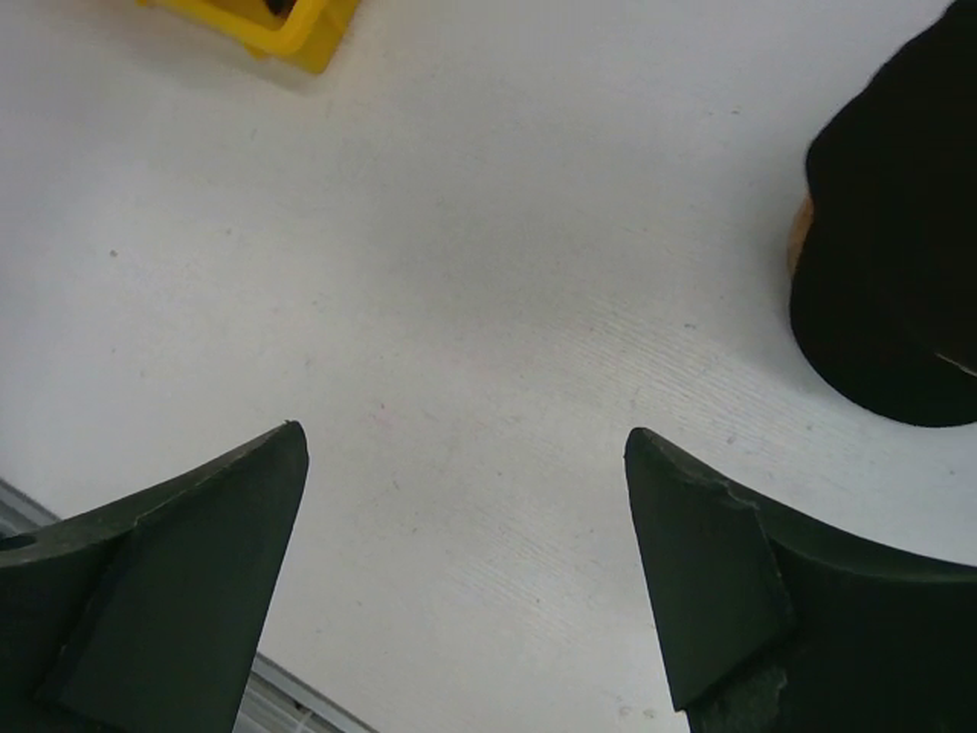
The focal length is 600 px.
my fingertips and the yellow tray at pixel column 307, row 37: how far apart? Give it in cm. 39 cm
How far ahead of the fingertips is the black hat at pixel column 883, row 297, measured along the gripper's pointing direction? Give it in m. 0.11 m
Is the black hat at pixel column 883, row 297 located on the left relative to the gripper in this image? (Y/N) N
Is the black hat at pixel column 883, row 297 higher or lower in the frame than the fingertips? higher
